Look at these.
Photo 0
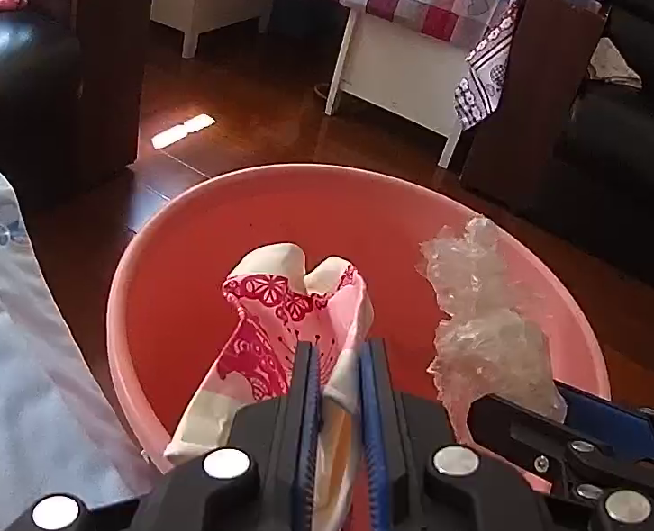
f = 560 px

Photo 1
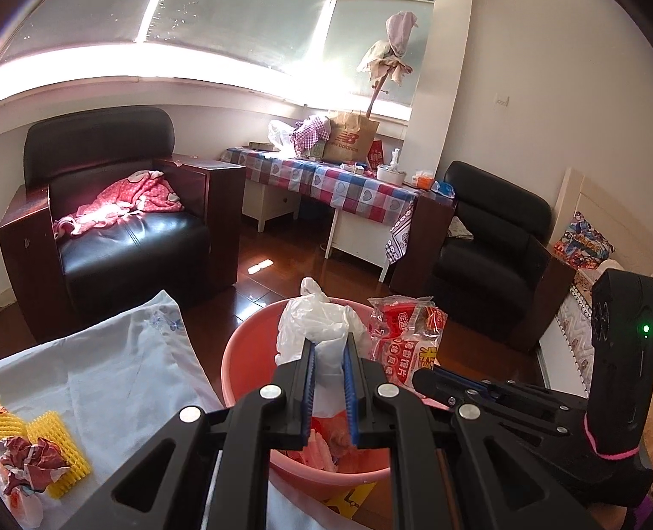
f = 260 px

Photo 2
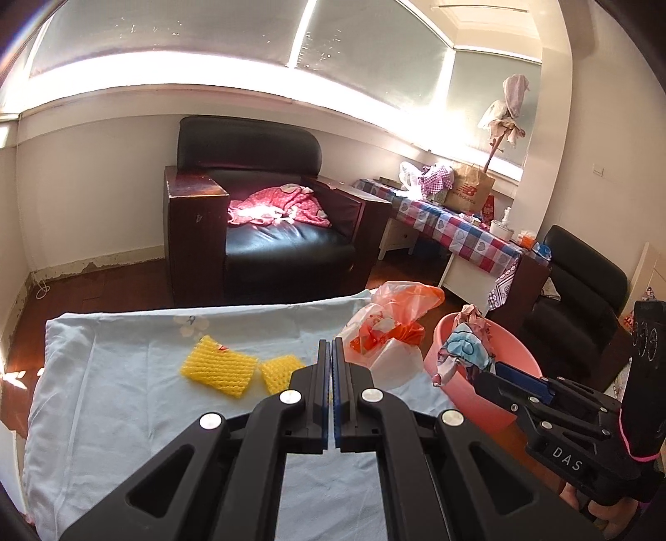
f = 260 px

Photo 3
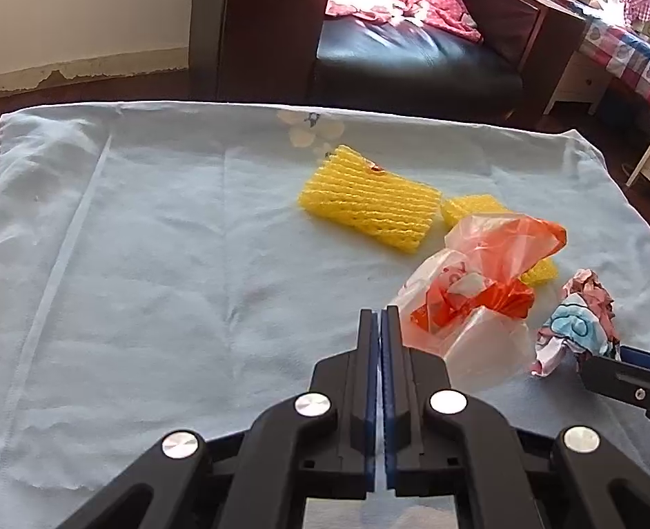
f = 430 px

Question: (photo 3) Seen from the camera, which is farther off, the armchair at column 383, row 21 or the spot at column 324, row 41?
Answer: The armchair at column 383, row 21

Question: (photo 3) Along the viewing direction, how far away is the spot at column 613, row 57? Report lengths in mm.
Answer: ~1212 mm

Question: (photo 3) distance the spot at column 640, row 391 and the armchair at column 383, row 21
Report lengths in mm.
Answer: ~1000 mm

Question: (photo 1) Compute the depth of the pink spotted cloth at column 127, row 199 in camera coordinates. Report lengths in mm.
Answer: ~821 mm

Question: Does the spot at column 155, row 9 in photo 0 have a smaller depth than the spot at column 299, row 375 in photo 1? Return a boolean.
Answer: False

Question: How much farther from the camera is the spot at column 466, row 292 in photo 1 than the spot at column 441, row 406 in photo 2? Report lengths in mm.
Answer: 897 mm

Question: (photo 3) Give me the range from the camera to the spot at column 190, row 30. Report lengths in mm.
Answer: ~1181 mm

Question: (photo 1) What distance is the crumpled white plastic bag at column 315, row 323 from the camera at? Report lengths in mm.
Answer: ~128 mm

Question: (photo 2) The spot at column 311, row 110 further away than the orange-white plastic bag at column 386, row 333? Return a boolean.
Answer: True

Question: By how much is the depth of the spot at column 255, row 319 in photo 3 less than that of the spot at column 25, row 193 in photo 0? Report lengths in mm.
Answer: 675 mm

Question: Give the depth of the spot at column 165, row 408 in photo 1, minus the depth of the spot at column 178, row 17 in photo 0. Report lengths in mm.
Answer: -1410 mm

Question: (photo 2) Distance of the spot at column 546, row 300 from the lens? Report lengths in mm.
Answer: ~1060 mm

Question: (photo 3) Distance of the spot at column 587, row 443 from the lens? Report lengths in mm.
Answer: ~62 mm

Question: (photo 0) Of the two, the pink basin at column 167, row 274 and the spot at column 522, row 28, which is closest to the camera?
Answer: The pink basin at column 167, row 274

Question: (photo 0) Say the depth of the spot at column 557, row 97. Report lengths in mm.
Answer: ~1121 mm

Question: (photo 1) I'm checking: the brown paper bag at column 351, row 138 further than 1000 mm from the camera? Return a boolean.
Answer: True

